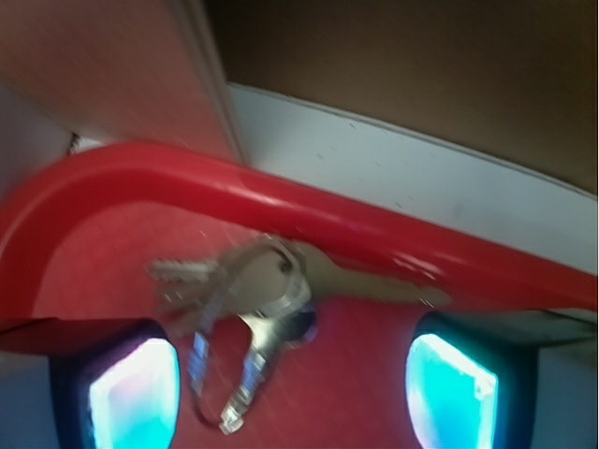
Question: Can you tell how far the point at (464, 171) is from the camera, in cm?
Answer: roughly 12.1 cm

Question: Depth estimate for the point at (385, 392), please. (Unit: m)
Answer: roughly 0.104 m

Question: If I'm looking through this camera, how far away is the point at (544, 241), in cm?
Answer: roughly 11.5 cm

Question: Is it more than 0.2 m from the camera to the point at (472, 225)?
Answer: no

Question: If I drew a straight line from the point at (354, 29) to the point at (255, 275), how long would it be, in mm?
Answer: roughly 81 mm

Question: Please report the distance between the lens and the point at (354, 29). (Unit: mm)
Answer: roughly 88 mm

